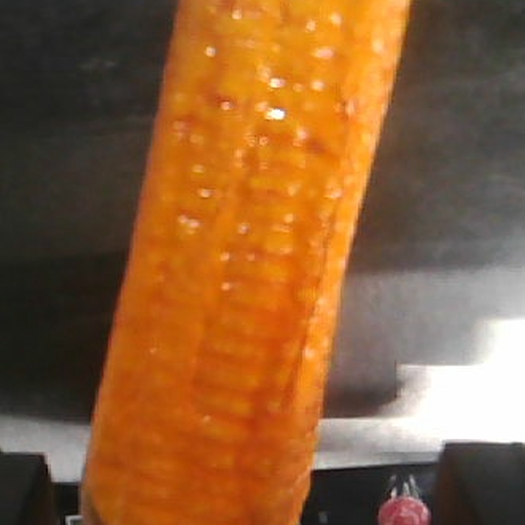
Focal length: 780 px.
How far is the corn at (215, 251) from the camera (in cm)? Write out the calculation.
Real size ≈ 3.3 cm
Edges: (134, 235), (341, 277)
Size in pixels = √((341 - 134)² + (277 - 235)²) = 211 px
Distance from the camera = focal length · real size / size in pixels = 780 · 3.3 / 211 = 12.2 cm
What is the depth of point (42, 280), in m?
0.161
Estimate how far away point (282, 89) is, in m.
0.115
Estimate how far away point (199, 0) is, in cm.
11.8
